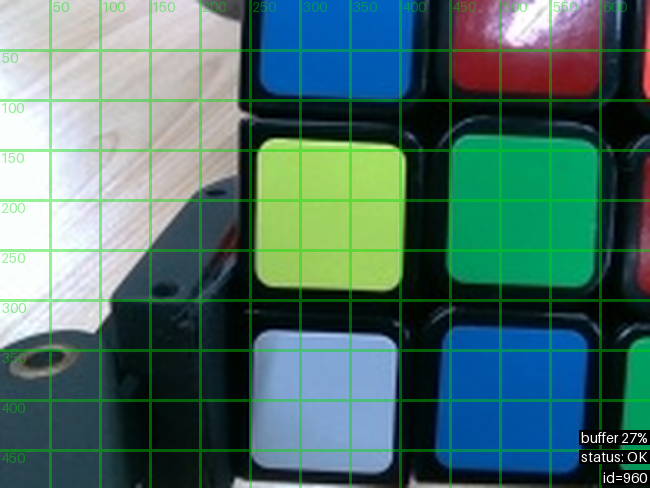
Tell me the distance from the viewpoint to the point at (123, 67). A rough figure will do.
11 in.
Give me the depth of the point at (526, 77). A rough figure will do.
3 in.
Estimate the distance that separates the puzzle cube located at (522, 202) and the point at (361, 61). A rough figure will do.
1 in.
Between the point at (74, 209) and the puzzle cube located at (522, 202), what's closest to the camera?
The puzzle cube located at (522, 202).
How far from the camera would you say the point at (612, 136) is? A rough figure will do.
3 in.
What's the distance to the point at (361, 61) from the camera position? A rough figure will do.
3 in.
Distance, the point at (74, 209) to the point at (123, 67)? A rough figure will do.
3 in.
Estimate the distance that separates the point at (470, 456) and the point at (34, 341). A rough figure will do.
2 in.
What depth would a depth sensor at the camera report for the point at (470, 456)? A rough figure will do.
3 in.
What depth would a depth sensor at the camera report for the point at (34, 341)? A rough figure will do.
3 in.
